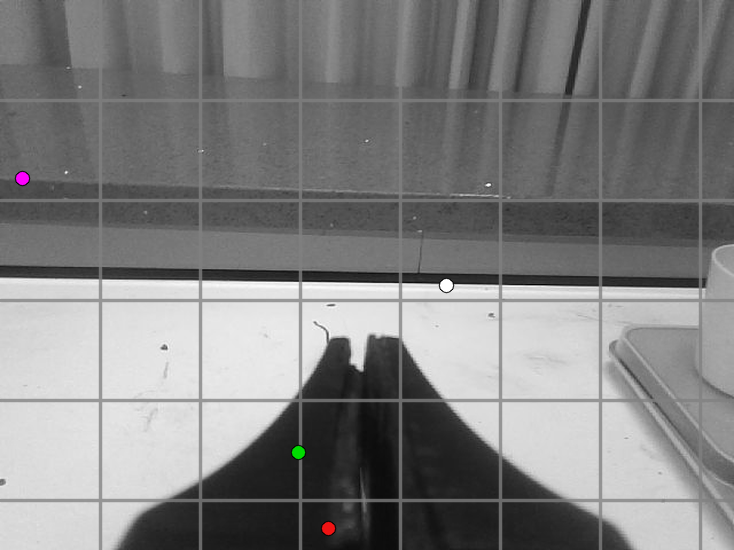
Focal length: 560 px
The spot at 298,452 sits 2.9 inches from the camera.
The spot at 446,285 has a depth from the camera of 21.9 inches.
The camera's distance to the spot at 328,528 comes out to 2.3 inches.
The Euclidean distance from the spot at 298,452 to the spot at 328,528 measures 0.7 inches.
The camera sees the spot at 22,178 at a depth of 19.3 inches.
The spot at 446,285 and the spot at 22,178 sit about 15.6 inches from each other.
